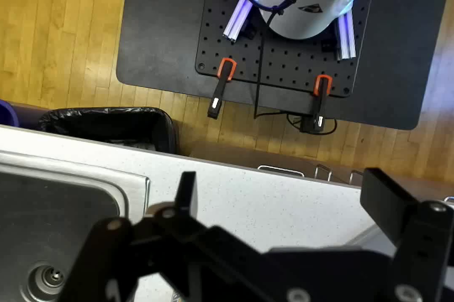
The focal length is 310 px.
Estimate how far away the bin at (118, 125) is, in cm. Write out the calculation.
Physical span ≈ 35.8 cm
Opposite edges: (49, 111), (175, 132)
Apparent span = √((175 - 49)² + (132 - 111)²) = 128 px
Depth = focal length × physical span / apparent span = 310 × 35.8 / 128 = 86.7 cm
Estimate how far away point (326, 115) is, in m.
0.598
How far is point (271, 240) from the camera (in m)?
0.585
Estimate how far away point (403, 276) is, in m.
0.076
